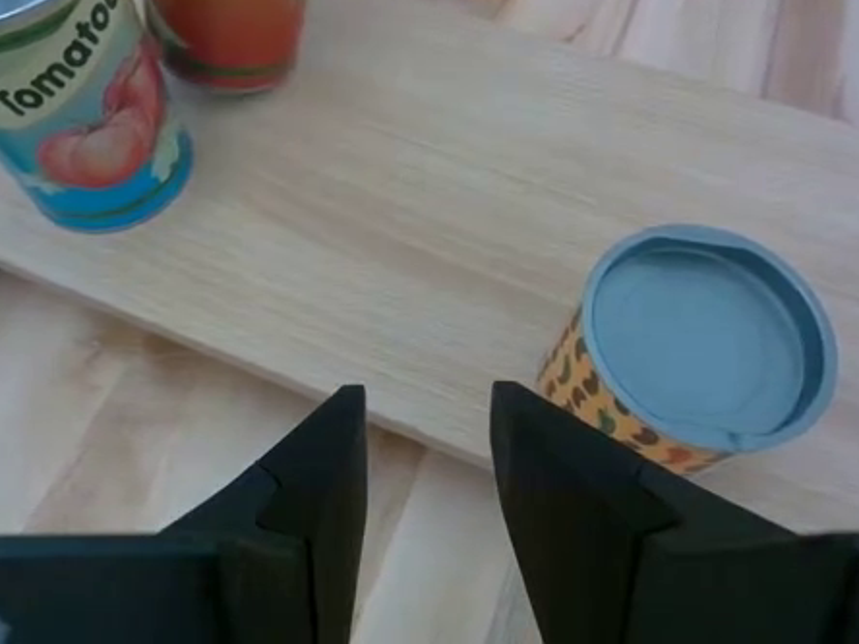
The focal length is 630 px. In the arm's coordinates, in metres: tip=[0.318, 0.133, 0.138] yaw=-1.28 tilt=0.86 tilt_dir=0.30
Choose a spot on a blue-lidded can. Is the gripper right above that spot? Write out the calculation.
Blue-lidded can: at (705, 343)
Where the gripper would land: (401, 541)
Offset right in the picture ~ 0.080 m
Offset up in the picture ~ 0.037 m
Picture right, in the arm's axes = (cos(yaw), sin(yaw)) = (cos(-1.28), sin(-1.28)) = (0.287, -0.958)
Picture up, in the arm's axes = (-sin(yaw), cos(yaw)) = (0.958, 0.287)
Move = offset right * picture right + offset up * picture up = 0.080 * (0.287, -0.958) + 0.037 * (0.958, 0.287) = (0.058, -0.066) m
Goal = tip + move = (0.318, 0.133) + (0.058, -0.066) = (0.376, 0.067) m
Distance to move = sqrt(0.058**2 + (-0.066)**2) = 0.088 m
Lined up (within 0.02 m)? 0.088 >= 0.02, so no
